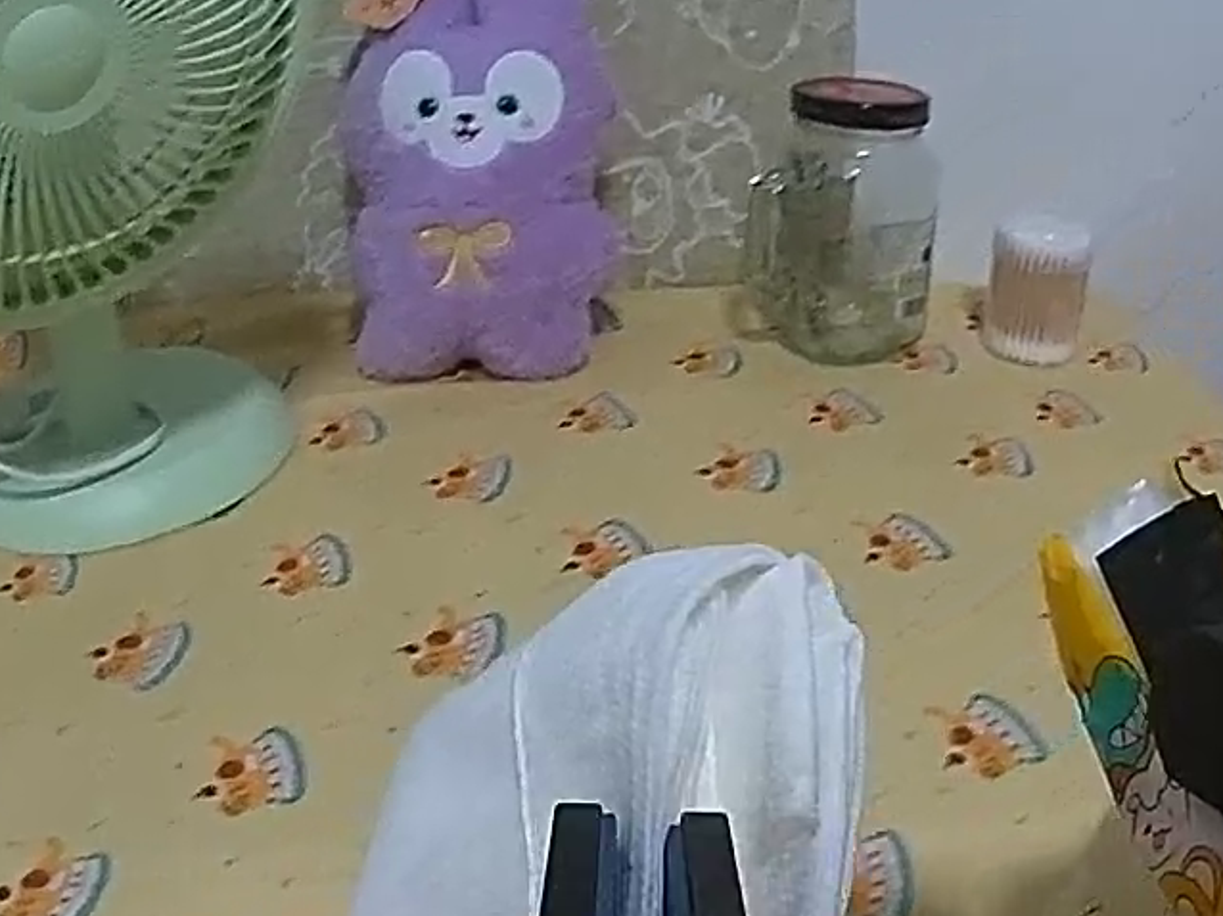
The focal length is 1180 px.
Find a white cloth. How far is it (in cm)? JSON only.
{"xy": [702, 679], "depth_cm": 12.8}
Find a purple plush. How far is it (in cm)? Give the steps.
Position in the image: (478, 108)
Endpoints: (352, 166), (597, 162)
Apparent size = √((597 − 352)² + (166 − 162)²) = 245 px
Real size ≈ 12.3 cm
Depth = focal length × real size ÷ apparent size = 1180 × 12.3 ÷ 245 = 59.2 cm
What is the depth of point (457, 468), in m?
0.513
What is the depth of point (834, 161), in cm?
55.5
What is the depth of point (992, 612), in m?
0.423
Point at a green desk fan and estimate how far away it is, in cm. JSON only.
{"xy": [20, 4], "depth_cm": 31.1}
